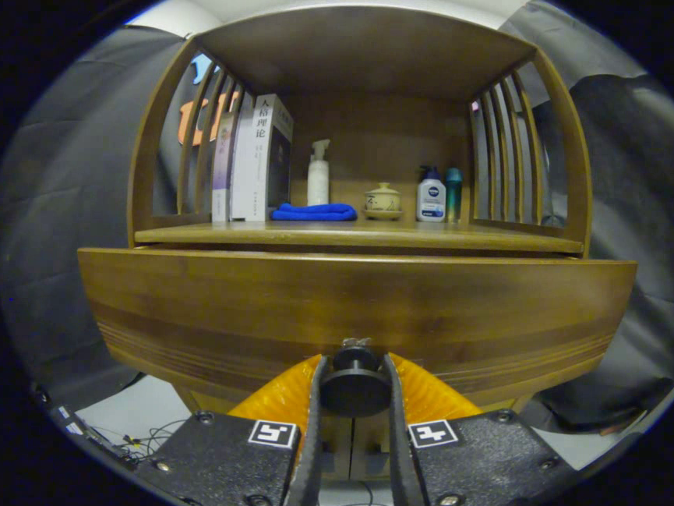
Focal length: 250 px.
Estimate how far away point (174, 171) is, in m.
0.776
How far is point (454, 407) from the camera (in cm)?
7.7
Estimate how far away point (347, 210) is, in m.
0.407
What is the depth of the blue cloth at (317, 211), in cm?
42.1
